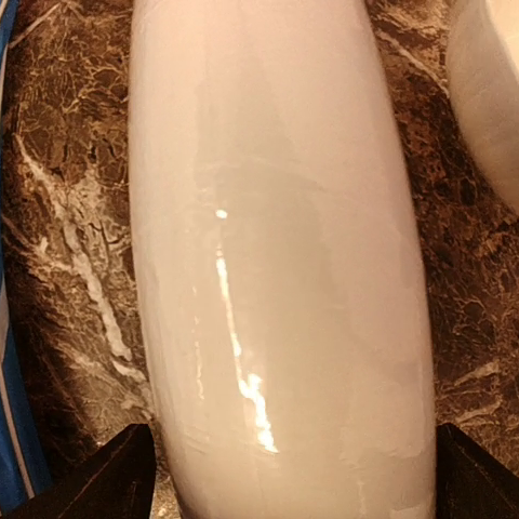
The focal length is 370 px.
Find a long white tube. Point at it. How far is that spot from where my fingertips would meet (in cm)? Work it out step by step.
Where the fingertips would meet: at (290, 448), depth ~ 9.4 cm
Long white tube: at (279, 262), depth ~ 6.3 cm
Ahead = object depth - fingertip depth = 6.3 - 9.4 = -3.1 cm
Right of the fingertips ~ -0.2 cm
Down from the fingertips ~ -5.2 cm
Total distance = sqrt(ahead**2 + right**2 + down**2) = sqrt((-3.1)**2 + (-0.2)**2 + (-5.2)**2) = 6.1 cm
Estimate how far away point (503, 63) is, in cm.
6.8
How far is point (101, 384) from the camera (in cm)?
10.7
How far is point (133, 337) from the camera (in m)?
0.111
